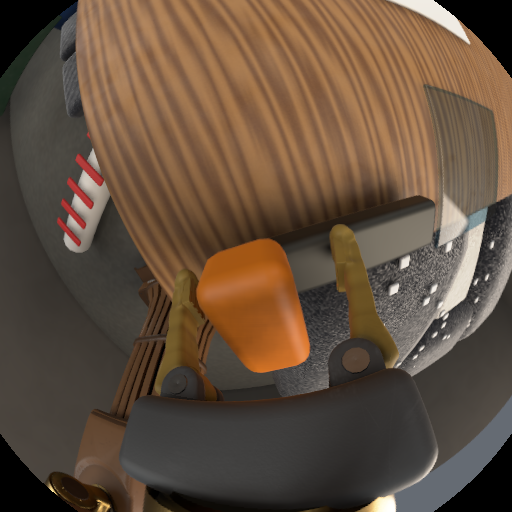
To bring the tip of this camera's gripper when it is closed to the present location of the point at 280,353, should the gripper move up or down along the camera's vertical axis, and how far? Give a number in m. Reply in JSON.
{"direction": "down", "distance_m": 0.053}

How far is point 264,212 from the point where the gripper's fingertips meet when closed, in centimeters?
5.2

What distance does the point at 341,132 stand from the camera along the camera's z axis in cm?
12.7

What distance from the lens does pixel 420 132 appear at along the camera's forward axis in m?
0.12

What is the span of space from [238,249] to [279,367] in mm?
84

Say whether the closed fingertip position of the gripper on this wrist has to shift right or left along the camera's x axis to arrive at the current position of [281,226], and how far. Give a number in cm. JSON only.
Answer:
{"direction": "right", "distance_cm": 1.9}

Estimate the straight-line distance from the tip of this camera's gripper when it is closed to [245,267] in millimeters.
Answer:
53

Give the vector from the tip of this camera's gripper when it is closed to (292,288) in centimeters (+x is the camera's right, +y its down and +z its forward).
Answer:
(1.2, 1.0, -5.1)

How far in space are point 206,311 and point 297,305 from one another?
4.5 centimetres

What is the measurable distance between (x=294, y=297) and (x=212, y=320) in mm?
42

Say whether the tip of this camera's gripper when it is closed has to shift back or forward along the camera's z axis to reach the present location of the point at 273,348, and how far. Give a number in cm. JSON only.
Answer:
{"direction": "back", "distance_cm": 3.7}

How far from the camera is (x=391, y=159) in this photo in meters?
0.14

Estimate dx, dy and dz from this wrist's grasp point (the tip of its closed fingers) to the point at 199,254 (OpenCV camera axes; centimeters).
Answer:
(-6.1, -0.7, 4.5)

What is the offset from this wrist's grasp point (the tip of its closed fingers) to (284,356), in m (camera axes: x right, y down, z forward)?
(0.013, 0.057, -0.032)

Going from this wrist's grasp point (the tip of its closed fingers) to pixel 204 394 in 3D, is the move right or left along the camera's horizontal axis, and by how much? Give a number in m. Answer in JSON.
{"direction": "left", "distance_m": 0.024}

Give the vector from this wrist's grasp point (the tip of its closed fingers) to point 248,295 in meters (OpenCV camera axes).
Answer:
(-0.008, 0.012, -0.056)

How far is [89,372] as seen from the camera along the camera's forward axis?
972 millimetres

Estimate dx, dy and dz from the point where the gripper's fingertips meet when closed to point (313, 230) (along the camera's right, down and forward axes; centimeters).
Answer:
(3.9, -2.5, 0.2)

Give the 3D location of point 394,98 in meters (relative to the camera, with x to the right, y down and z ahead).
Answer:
(0.139, -0.158, 0.103)

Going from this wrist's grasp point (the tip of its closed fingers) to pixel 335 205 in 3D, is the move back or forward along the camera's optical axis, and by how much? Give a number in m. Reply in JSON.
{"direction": "forward", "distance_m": 0.025}
